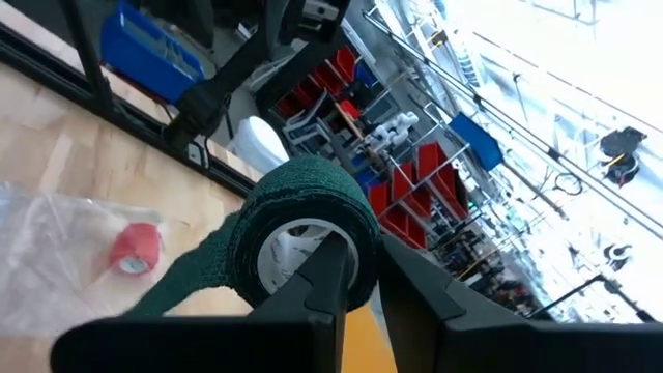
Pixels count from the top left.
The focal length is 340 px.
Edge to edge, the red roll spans 6.0 cm.
